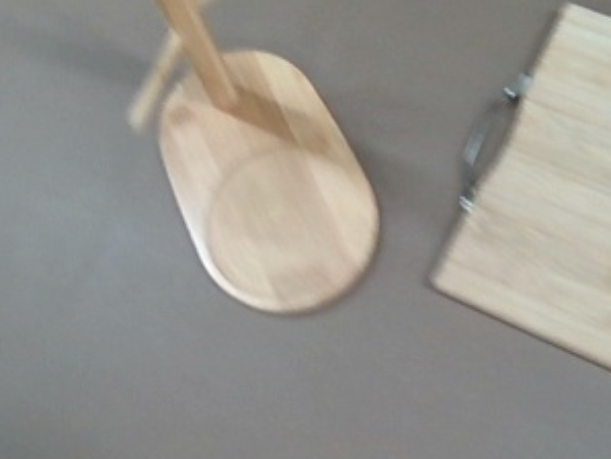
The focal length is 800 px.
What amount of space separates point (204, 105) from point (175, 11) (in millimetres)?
142

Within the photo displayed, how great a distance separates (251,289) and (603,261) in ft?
0.815

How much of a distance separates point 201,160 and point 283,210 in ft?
0.254

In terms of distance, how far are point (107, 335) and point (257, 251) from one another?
131 millimetres

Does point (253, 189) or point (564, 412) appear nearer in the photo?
point (564, 412)

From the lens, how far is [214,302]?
1.950 feet

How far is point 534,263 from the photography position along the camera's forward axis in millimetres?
553

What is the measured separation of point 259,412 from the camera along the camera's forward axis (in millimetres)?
564

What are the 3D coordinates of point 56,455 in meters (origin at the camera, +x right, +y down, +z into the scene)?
(-0.185, 0.168, 0.575)

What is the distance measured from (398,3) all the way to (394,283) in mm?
229

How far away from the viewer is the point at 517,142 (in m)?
0.581

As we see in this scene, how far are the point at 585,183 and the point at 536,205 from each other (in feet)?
0.124

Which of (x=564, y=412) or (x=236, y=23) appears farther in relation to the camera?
(x=236, y=23)

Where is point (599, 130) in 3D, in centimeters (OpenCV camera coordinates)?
(20.9, -7.0, 57.4)

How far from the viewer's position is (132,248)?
61.7 cm

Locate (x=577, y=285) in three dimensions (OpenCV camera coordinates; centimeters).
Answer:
(18.6, 3.9, 54.4)

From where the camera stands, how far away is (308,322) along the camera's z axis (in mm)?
579

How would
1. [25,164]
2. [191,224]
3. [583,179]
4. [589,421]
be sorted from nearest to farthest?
[589,421]
[583,179]
[191,224]
[25,164]

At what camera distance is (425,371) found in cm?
55.6

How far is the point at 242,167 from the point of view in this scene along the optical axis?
61.5cm

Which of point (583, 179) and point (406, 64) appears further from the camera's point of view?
point (406, 64)

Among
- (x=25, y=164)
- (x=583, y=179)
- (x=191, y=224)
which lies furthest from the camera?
(x=25, y=164)

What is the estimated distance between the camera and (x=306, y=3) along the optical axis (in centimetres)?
66.0
